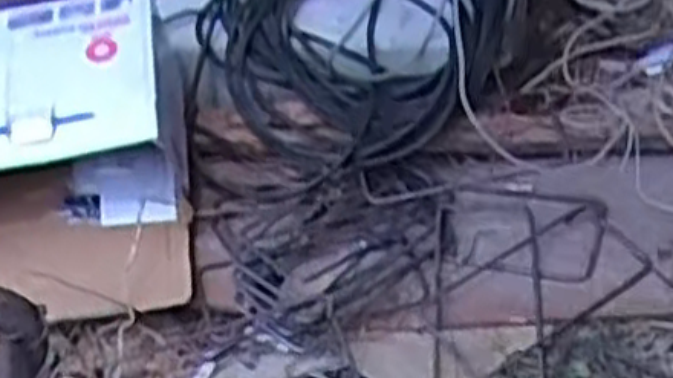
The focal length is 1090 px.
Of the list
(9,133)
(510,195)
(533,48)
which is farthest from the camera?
(533,48)

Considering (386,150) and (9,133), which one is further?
(386,150)

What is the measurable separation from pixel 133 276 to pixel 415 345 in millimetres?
247

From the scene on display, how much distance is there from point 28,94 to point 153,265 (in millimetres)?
182

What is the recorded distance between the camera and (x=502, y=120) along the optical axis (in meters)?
1.047

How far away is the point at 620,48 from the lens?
3.755ft

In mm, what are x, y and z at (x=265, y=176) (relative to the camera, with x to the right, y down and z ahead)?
(-69, -12, 1059)

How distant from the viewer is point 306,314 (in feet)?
3.047

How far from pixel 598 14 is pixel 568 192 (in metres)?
0.276

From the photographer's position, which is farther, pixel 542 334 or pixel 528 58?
pixel 528 58

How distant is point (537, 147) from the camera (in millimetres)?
1045

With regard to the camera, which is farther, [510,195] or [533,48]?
[533,48]

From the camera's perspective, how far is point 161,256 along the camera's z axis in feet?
3.143

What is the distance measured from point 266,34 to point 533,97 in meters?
0.272

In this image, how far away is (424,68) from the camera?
1.071 meters

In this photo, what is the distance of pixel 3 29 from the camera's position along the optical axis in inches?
39.40

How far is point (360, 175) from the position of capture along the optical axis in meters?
1.041

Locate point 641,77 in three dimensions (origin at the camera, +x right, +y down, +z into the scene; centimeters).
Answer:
(31.5, -11.5, 111.6)

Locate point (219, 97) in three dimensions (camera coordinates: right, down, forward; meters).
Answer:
(-0.118, -0.092, 1.097)

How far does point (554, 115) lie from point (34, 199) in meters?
0.499

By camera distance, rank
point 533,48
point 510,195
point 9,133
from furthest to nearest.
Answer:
1. point 533,48
2. point 510,195
3. point 9,133

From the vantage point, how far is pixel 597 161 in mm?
1035

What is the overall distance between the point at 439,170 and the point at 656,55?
275mm
